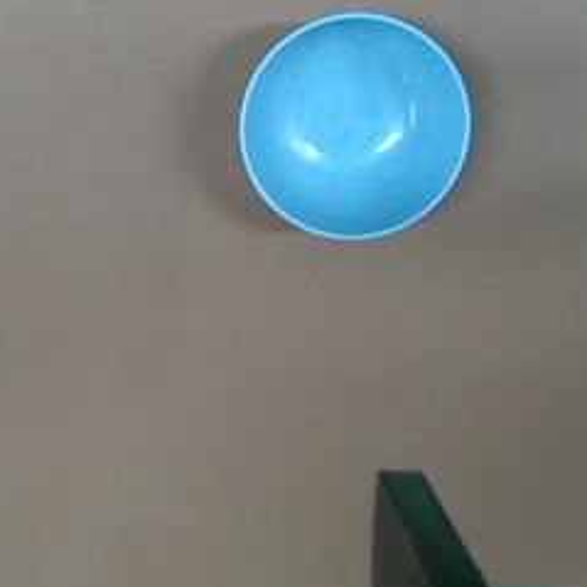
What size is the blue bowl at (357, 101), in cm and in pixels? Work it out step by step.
Physical size ~ 13.7 cm
Edge pixels: (273, 209), (438, 44)
Size in pixels = sqrt((438 - 273)**2 + (209 - 44)**2) = 233 px
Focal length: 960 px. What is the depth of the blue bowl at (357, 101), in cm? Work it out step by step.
Distance from the camera = focal length * physical size / size in pixels = 960 * 13.7 / 233 = 56.4 cm
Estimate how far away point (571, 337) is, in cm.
63.4
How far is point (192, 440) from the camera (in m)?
0.666
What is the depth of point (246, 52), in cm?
60.9
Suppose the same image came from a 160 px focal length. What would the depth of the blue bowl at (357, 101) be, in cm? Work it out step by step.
Distance from the camera = focal length * physical size / size in pixels = 160 * 13.7 / 233 = 9.4 cm
